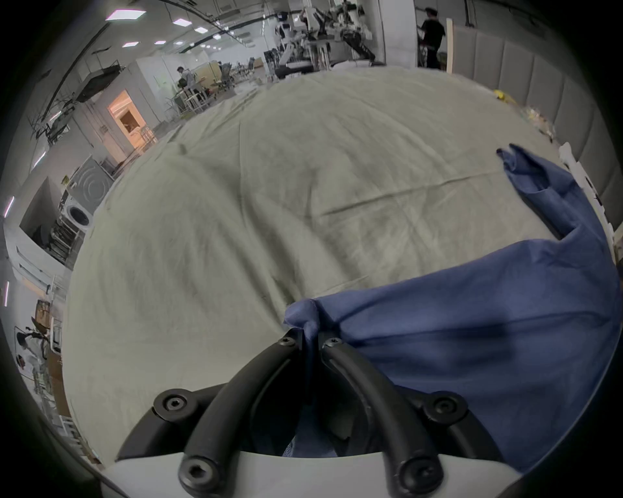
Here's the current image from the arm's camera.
The camera sees the spot at (327, 142) at a depth of 16.6 cm.
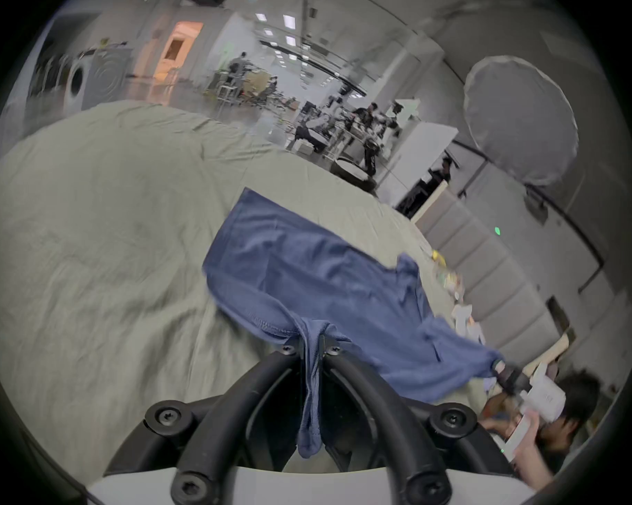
The camera sees the spot at (343, 243) at a depth of 47.3 cm.
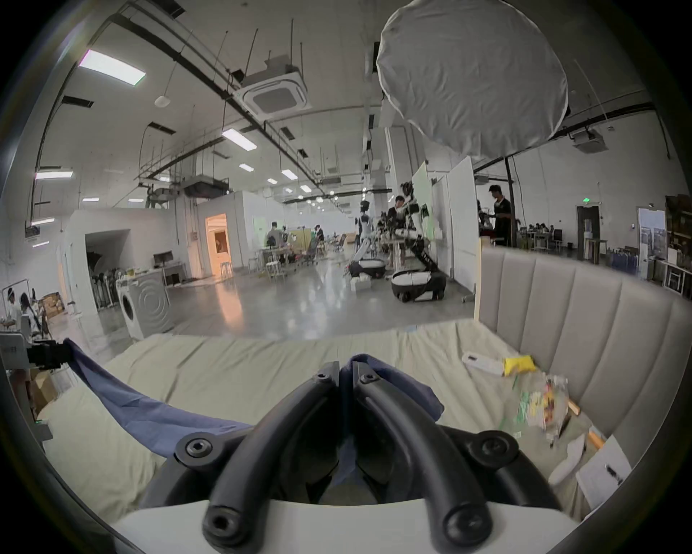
The camera sees the spot at (217, 147) at a depth of 515.1 cm.
